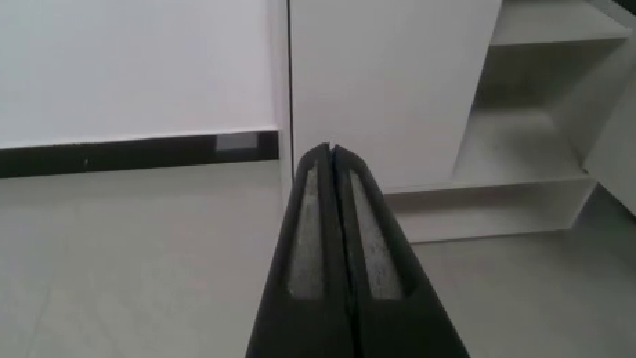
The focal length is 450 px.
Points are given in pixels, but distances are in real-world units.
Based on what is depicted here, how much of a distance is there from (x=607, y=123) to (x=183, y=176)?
2.055 feet

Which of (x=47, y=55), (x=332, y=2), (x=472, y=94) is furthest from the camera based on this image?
(x=47, y=55)

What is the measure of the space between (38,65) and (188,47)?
22.4 centimetres

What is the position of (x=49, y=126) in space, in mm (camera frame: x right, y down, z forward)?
(-436, -85, 702)

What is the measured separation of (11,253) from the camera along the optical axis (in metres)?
0.642

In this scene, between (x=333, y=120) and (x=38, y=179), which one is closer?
(x=333, y=120)

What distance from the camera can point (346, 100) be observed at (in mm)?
496

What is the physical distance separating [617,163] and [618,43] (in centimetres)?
14.6

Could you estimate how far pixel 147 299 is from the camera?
0.605m

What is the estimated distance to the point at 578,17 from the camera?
0.580 metres

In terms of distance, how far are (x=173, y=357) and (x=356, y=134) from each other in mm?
355

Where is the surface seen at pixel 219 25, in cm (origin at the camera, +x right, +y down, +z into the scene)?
(-14.5, -22.3, 64.5)

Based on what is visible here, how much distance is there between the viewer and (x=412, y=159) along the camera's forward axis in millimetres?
571

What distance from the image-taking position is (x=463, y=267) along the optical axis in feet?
2.207

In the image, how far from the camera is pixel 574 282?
66.3cm

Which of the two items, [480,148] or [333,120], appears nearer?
[333,120]

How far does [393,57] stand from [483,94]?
33.9 cm

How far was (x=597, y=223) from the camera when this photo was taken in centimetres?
74.9

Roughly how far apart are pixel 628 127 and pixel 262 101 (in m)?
0.503

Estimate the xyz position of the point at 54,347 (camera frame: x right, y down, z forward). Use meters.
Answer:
(-0.335, 0.215, 0.549)

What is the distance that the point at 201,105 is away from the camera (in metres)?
0.724

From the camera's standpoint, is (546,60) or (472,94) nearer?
(472,94)

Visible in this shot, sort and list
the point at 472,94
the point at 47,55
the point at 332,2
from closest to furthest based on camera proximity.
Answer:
the point at 332,2 → the point at 472,94 → the point at 47,55
